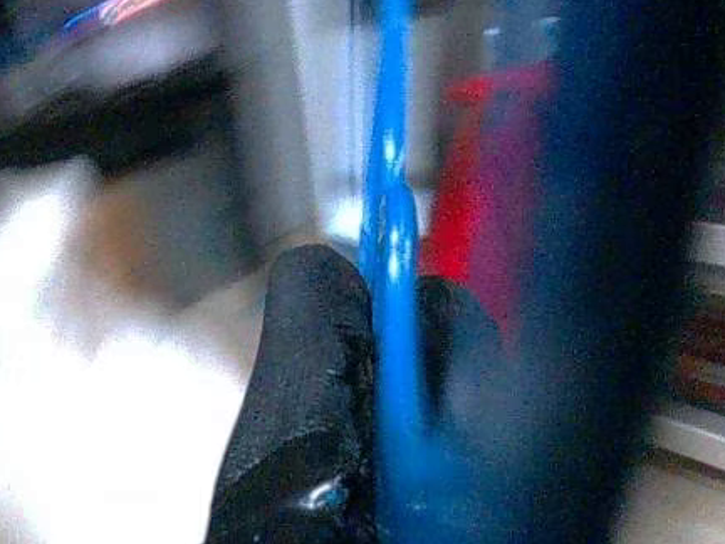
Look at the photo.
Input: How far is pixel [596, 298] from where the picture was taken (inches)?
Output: About 2.7 in
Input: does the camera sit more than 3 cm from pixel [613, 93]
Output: Yes
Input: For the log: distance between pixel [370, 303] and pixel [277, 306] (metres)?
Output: About 0.011 m
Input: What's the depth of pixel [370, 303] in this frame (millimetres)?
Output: About 77 mm
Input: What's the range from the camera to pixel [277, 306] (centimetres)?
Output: About 7.9 cm
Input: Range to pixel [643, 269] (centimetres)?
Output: About 6.5 cm
